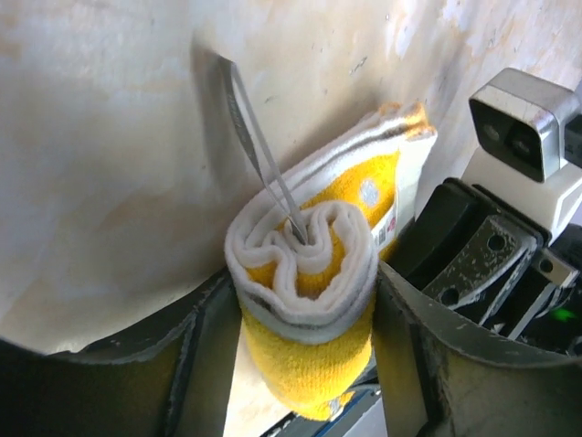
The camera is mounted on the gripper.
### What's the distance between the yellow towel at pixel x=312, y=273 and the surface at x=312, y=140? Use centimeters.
roughly 5.4 cm

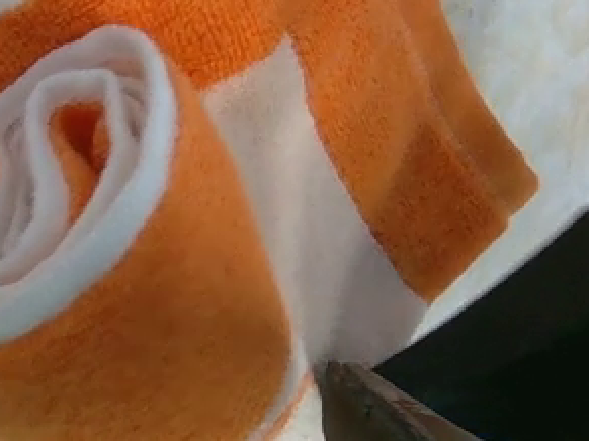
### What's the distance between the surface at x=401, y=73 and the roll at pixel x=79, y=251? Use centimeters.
roughly 14.5 cm

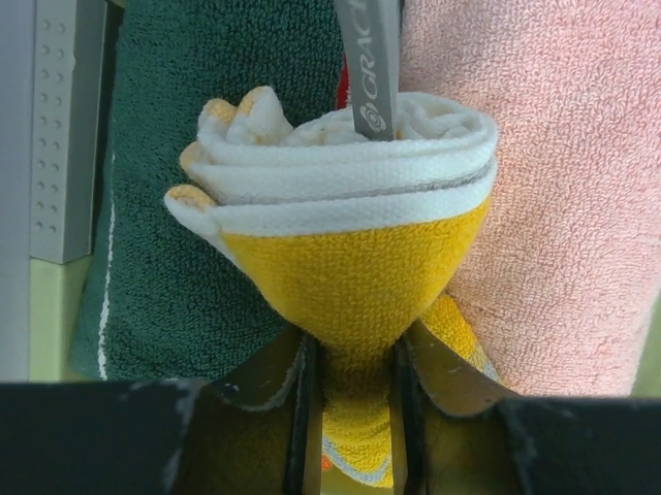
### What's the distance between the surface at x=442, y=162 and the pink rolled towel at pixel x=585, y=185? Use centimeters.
roughly 5.5 cm

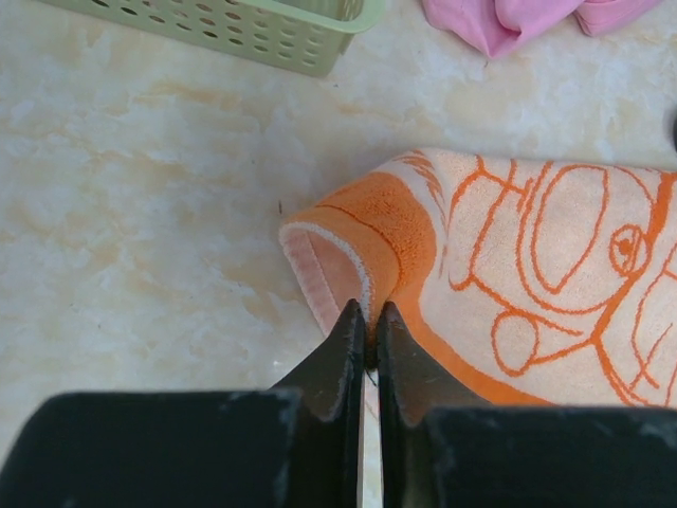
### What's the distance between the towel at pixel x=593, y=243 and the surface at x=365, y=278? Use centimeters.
roughly 24.8 cm

